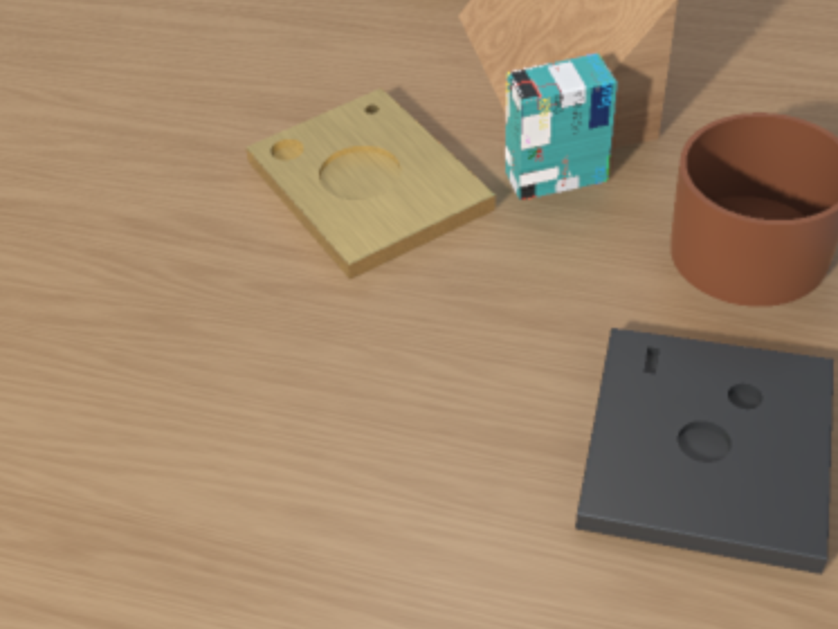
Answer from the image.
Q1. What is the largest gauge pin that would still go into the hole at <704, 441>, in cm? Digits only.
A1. 2

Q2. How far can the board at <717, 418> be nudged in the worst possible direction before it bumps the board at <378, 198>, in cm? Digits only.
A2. 8

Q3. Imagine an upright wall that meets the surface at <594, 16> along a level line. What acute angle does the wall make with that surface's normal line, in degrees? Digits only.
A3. 51

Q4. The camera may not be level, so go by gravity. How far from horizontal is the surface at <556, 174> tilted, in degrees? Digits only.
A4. 90

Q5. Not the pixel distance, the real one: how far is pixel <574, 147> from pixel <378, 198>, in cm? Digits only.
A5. 8

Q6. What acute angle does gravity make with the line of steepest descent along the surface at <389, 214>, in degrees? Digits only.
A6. 90

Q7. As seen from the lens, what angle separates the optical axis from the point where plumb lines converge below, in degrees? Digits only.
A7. 43

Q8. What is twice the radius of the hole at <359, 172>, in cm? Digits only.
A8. 4

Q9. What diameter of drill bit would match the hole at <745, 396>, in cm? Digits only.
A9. 1

